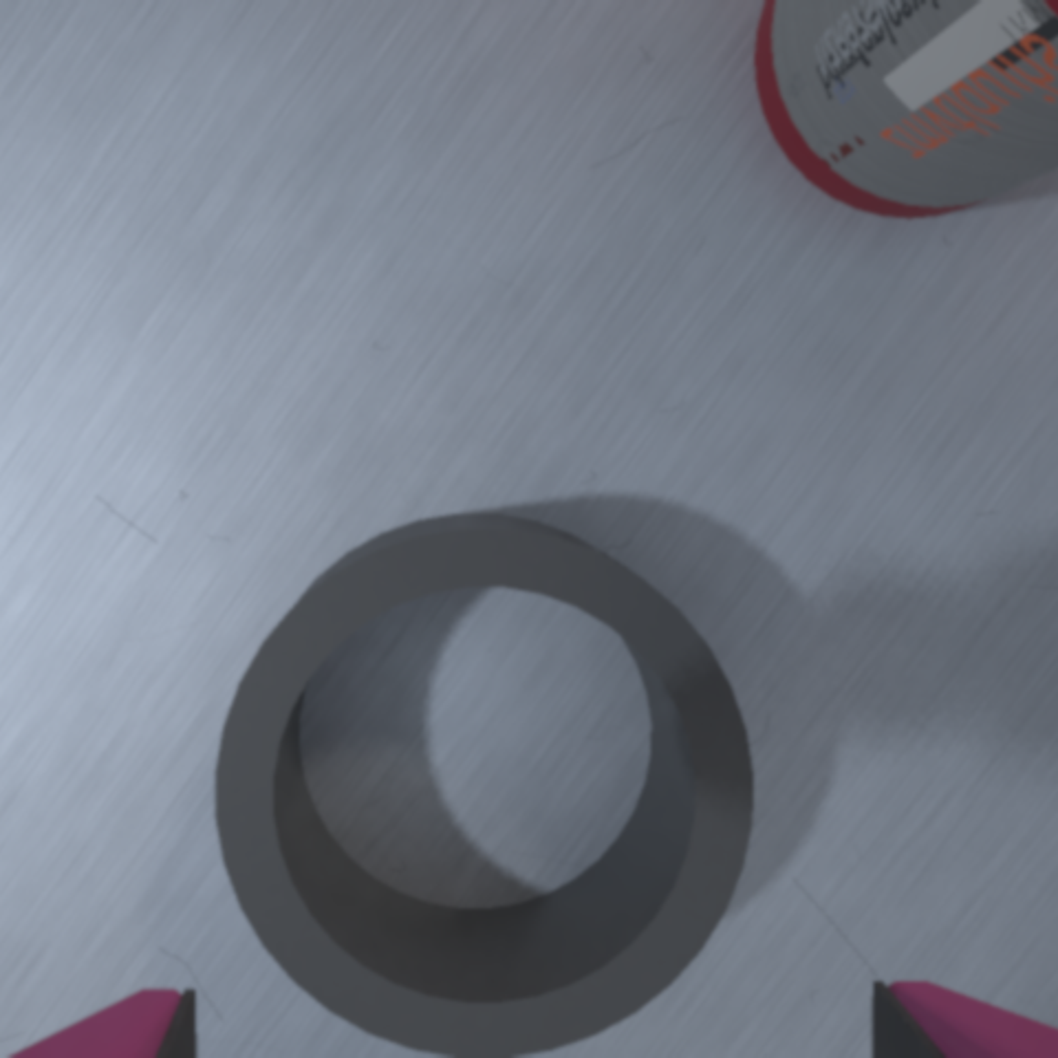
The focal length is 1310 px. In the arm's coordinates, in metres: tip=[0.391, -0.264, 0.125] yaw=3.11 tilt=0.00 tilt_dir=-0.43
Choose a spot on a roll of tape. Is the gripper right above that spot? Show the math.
Roll of tape: pixel (512, 951)
Where the gripper would land: (478, 713)
Error right in the picture ≈ 0.005 m
Error up in the picture ≈ -0.043 m
Picture right, in the arm's axes = (cos(yaw), sin(yaw)) = (cos(3.11), sin(3.11)) = (-1.000, 0.032)
Picture up, in the arm's axes = (-sin(yaw), cos(yaw)) = (-0.032, -1.000)
Move = error right · picture right + error up · picture up = 0.005 · (-1.000, 0.032) + (-0.043) · (-0.032, -1.000) = (-0.004, 0.043) m
Goal = tip + move = (0.391, -0.264) + (-0.004, 0.043) = (0.387, -0.221) m
Length of the move = √((-0.004)² + 0.043²) = 0.043 m
Lined up (within 0.02 m)? 0.043 ≥ 0.02, so no
